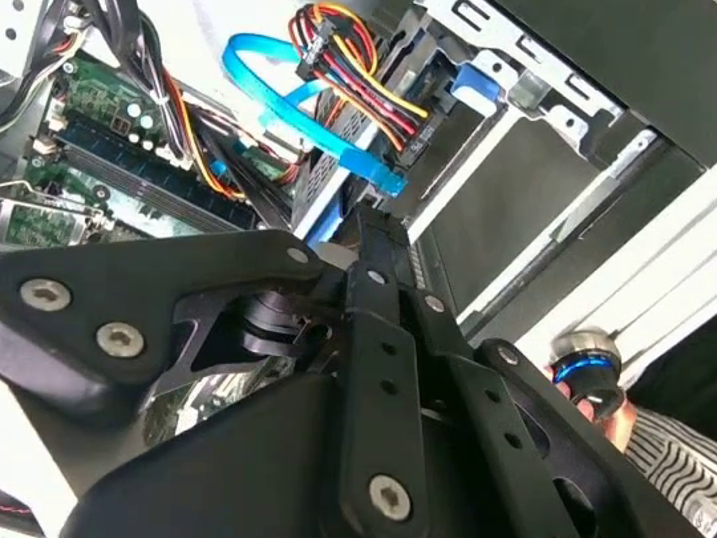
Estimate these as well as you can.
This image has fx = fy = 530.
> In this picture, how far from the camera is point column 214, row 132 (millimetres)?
293 millimetres
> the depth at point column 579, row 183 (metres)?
0.212 metres
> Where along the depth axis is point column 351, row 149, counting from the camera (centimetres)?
19.5 centimetres
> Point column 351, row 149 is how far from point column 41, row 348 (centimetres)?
14.7 centimetres
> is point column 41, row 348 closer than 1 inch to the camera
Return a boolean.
false
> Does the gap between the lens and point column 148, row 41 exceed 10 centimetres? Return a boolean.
true
